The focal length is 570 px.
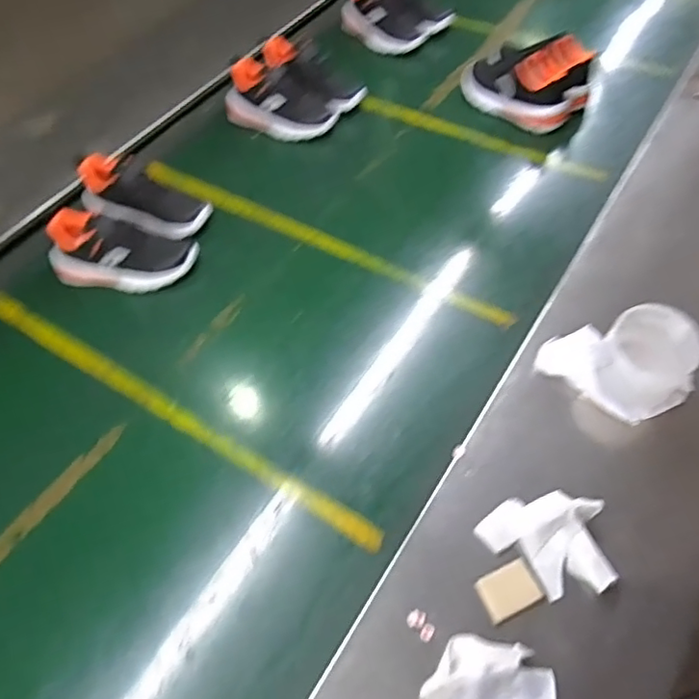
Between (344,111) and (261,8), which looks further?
(261,8)

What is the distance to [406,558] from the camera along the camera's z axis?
0.584m

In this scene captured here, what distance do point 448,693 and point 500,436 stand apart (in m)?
0.261

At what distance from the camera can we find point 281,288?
823mm

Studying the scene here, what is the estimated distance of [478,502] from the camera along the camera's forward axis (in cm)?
61.0

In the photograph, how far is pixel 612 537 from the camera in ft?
1.930

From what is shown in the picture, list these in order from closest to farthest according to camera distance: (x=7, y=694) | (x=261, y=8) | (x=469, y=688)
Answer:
(x=469, y=688)
(x=7, y=694)
(x=261, y=8)

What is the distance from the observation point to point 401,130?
102.4 centimetres

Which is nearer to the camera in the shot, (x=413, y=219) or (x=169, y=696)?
(x=169, y=696)

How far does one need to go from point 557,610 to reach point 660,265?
122.8 centimetres

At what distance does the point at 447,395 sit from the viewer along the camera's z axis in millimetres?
719

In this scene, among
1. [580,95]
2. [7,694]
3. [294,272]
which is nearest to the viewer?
[7,694]

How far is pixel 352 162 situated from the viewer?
1026mm

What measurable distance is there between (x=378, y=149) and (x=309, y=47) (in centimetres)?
21.3

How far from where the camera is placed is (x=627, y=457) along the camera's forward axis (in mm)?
641

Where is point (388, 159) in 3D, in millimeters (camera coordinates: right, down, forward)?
(69, -337, 1013)

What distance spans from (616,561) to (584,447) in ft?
0.415

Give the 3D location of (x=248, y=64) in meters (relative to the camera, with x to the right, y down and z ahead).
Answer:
(-0.175, -0.495, 0.994)

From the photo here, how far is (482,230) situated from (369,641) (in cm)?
76.7

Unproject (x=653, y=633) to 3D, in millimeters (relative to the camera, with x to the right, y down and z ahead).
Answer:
(288, 269, 543)

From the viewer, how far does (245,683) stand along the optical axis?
53.9cm

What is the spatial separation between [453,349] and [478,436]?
0.600 feet

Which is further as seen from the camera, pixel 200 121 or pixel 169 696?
pixel 200 121
